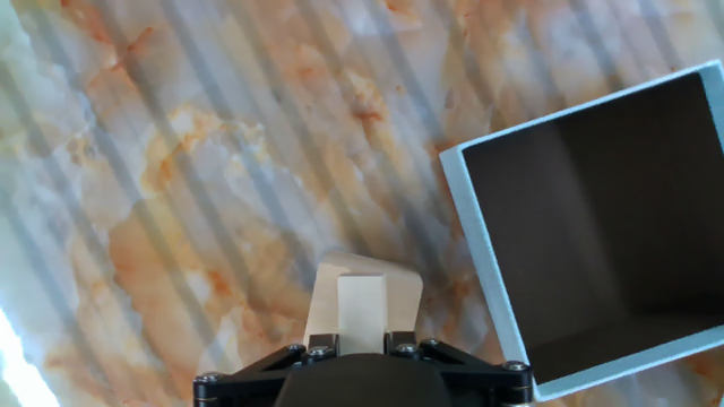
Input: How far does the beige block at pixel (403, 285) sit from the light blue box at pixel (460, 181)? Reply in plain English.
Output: The straight-line distance between the light blue box at pixel (460, 181) and the beige block at pixel (403, 285) is 2.7 in.
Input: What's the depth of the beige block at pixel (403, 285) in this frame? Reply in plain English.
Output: The distance from the camera to the beige block at pixel (403, 285) is 11.1 in.
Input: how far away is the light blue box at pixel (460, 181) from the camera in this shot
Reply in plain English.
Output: The depth of the light blue box at pixel (460, 181) is 11.7 in.
